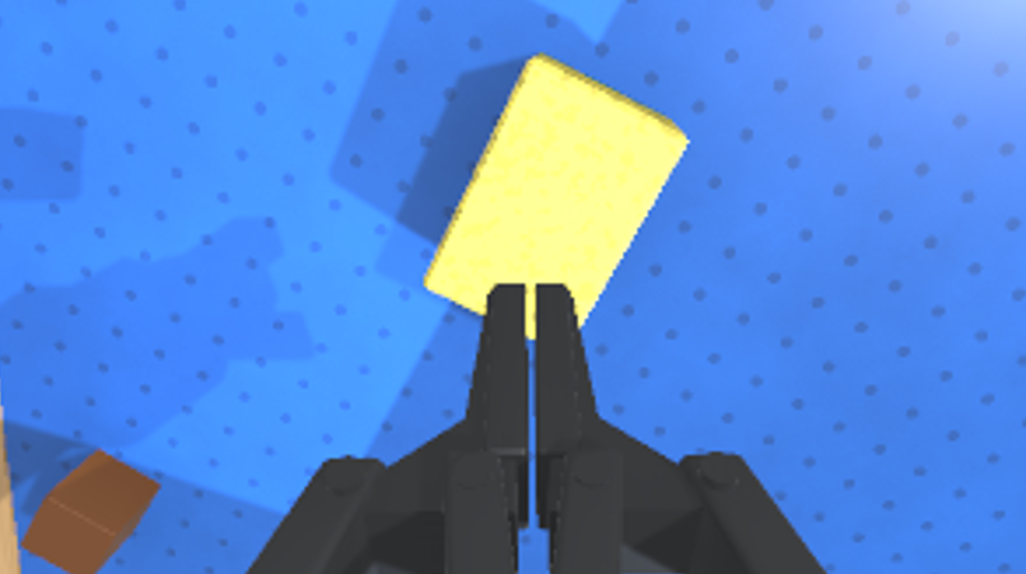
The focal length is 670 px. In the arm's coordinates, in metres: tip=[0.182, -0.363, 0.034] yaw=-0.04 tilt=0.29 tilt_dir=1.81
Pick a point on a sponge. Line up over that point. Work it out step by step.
Sponge: pixel (555, 190)
Going straight down, the gripper lands at: (556, 177)
Offset right in the image ≈ -0.001 m
Offset up in the image ≈ -0.005 m
Image right, in the arm's axes = (cos(yaw), sin(yaw)) = (cos(-0.04), sin(-0.04)) = (0.999, -0.040)
Image up, in the arm's axes = (-sin(yaw), cos(yaw)) = (0.040, 0.999)
Move = offset right · image right + offset up · image up = -0.001 · (0.999, -0.040) + (-0.005) · (0.040, 0.999) = (-0.001, -0.005) m
New position = tip + move = (0.182, -0.363) + (-0.001, -0.005) = (0.181, -0.368) m
Distance to move = √((-0.001)² + (-0.005)²) = 0.005 m
Lined up before the move (within 0.02 m)? 0.005 < 0.02, so yes
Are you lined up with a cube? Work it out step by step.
Cube: pixel (89, 516)
Going straight down, the gripper lands at: (556, 177)
Offset right in the image ≈ -0.202 m
Offset up in the image ≈ -0.153 m
Image right, in the arm's axes = (cos(yaw), sin(yaw)) = (cos(-0.04), sin(-0.04)) = (0.999, -0.040)
Image up, in the arm's axes = (-sin(yaw), cos(yaw)) = (0.040, 0.999)
Move = offset right · image right + offset up · image up = -0.202 · (0.999, -0.040) + (-0.153) · (0.040, 0.999) = (-0.208, -0.145) m
New position = tip + move = (0.182, -0.363) + (-0.208, -0.145) = (-0.026, -0.508) m
Distance to move = √((-0.208)² + (-0.145)²) = 0.254 m
Lined up (within 0.02 m)? 0.254 ≥ 0.02, so no
